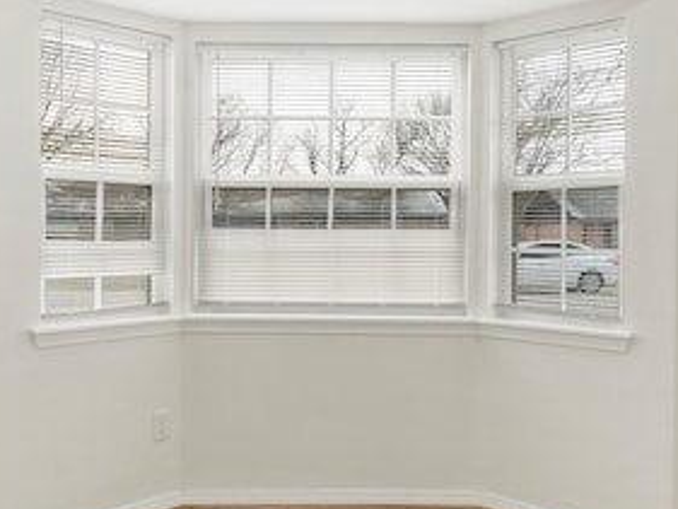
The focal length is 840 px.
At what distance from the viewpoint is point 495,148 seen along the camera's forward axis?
12.6 ft

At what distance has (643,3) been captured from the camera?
3275mm

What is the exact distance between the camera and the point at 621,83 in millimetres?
3426

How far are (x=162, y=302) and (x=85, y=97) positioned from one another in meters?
0.97

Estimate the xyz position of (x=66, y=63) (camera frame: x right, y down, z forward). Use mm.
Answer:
(-1139, -797, 3486)

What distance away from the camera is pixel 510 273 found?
383 cm

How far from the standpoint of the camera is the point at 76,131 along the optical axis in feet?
11.5

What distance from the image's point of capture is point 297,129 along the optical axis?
12.8ft

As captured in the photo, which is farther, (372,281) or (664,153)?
(372,281)

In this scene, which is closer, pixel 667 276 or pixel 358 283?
pixel 667 276

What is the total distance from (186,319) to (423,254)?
1.12m

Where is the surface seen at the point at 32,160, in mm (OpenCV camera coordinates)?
(-1206, -371, 3286)

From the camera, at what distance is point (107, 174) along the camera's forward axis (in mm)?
3609

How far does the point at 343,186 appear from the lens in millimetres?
3895

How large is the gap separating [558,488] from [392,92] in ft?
6.20

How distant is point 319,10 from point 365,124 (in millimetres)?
569

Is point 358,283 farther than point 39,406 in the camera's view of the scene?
Yes

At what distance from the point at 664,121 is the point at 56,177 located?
2.41 m

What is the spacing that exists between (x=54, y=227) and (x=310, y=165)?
1.17 metres

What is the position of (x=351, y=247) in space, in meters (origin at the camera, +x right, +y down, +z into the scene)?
(0.05, -0.04, 3.91)

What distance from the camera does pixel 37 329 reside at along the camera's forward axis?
327 cm
